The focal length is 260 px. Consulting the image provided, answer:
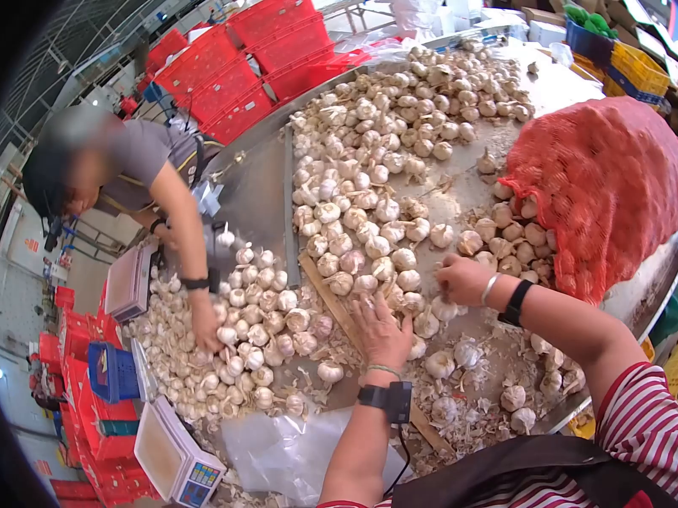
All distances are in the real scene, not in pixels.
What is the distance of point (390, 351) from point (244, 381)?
1.211 ft

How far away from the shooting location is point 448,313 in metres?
0.455

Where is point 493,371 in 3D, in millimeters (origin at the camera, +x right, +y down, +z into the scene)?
(298, 235, 407)

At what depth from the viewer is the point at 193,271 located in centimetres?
53.1

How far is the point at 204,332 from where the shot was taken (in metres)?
0.549

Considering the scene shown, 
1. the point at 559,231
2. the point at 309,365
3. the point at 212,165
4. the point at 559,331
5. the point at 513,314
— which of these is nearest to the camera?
the point at 559,331

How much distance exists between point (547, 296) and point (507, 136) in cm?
51.9

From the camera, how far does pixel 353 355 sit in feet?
1.696

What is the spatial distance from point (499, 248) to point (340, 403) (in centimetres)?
45.5

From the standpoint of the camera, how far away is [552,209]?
380 millimetres

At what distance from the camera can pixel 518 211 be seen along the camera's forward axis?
1.512 feet

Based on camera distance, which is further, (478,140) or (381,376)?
(478,140)

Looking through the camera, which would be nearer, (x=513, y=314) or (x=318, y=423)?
(x=513, y=314)

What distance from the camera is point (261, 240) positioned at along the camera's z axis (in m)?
0.727

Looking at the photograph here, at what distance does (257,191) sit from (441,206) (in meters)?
0.606

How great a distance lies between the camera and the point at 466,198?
0.557 m

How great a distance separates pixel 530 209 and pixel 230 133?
206.1cm

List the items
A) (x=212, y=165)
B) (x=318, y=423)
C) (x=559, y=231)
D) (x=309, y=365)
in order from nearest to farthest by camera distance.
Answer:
(x=559, y=231), (x=318, y=423), (x=309, y=365), (x=212, y=165)

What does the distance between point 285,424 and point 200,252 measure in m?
0.420

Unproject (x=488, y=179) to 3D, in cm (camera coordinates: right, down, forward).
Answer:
(36.2, -18.7, 54.3)

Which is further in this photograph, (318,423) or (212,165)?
(212,165)

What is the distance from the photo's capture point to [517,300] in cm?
31.1

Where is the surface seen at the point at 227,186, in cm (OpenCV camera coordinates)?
(-41.8, -25.0, 88.5)
